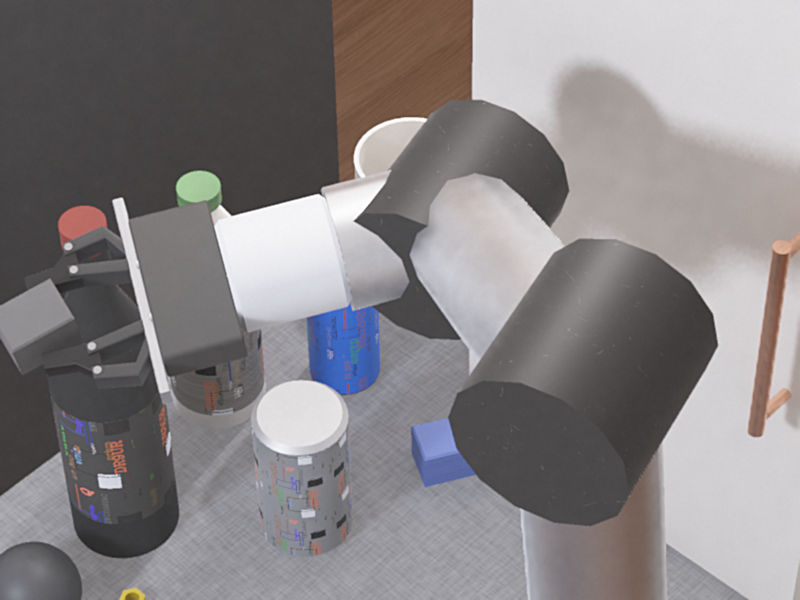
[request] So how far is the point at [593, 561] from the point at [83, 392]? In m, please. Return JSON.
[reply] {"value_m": 0.50}
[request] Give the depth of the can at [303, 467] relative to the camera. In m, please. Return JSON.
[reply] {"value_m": 1.72}
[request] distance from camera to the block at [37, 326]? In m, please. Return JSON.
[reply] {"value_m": 1.44}
